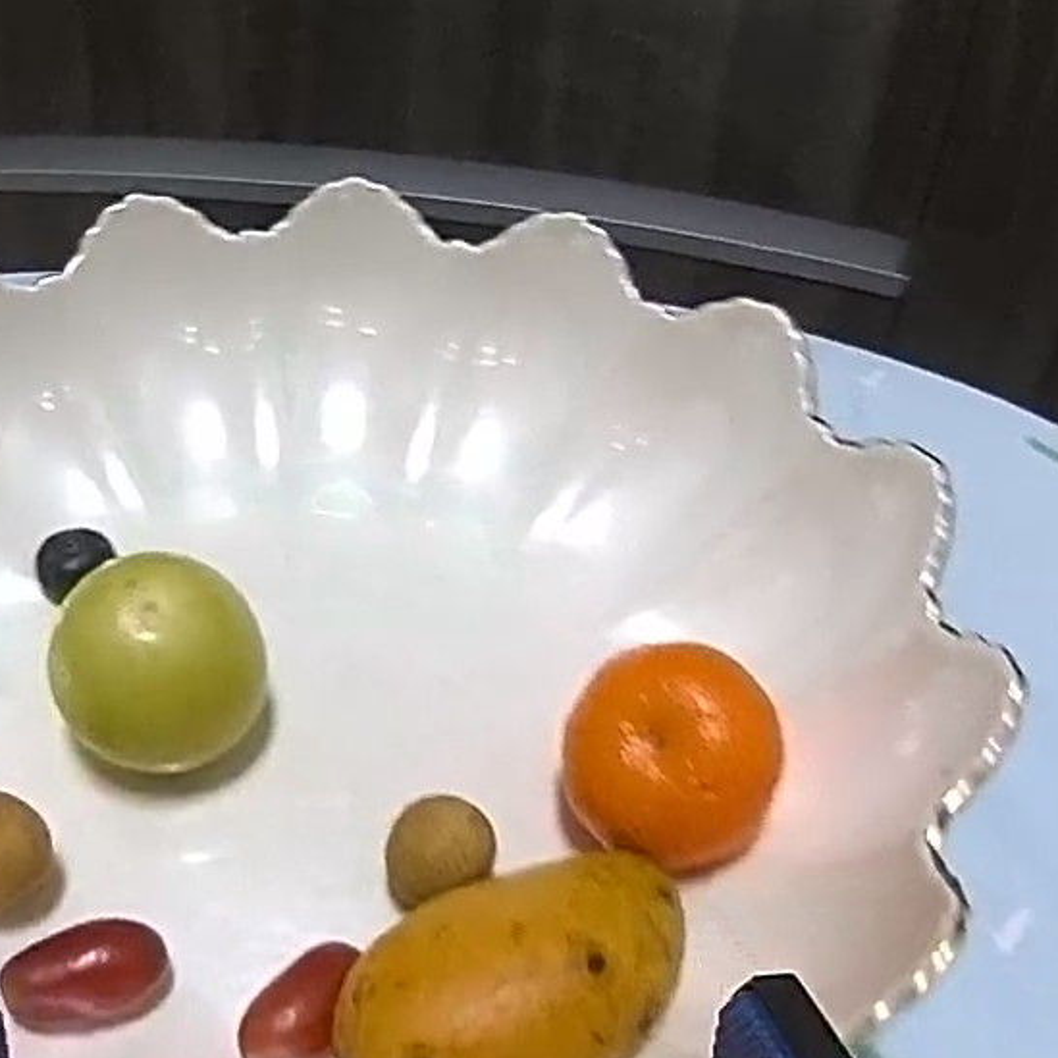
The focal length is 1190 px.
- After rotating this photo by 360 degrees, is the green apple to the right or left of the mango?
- left
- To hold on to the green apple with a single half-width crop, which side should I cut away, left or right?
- right
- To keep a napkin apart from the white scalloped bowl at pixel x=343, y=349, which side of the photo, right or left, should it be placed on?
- right
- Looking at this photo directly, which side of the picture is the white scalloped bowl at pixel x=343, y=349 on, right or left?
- left
